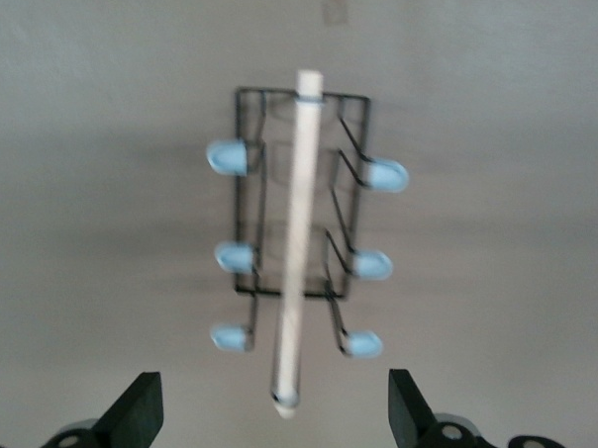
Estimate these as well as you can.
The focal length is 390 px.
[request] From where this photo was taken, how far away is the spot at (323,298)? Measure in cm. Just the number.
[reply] 45.8
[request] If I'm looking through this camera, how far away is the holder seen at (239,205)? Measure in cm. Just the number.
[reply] 42.2
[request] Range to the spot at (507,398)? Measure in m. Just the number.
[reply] 0.512
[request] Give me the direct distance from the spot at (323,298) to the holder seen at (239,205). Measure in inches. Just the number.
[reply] 5.9
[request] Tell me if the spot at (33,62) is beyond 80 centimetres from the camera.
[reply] No
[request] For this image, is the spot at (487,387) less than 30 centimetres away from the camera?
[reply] No
